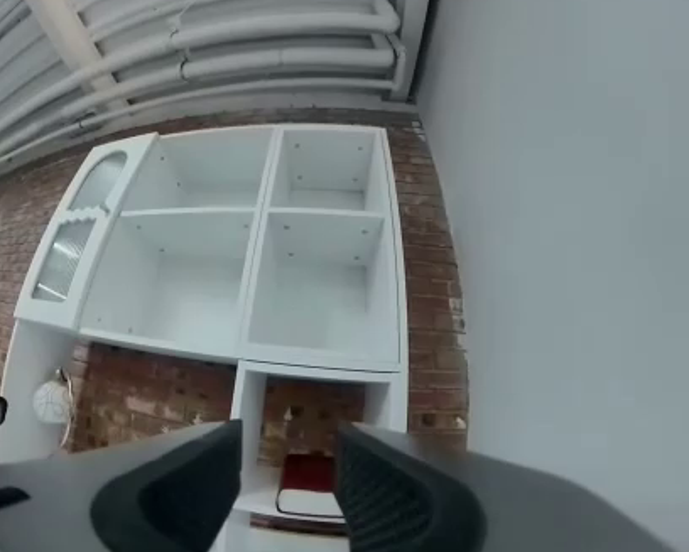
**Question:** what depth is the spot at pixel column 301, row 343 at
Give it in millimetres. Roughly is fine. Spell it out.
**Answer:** six hundred sixty-nine millimetres

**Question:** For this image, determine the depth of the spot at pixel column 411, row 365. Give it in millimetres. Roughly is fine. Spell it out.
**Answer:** seven hundred forty-seven millimetres

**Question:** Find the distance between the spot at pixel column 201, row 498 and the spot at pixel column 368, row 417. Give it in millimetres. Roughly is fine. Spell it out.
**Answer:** five hundred sixty-five millimetres

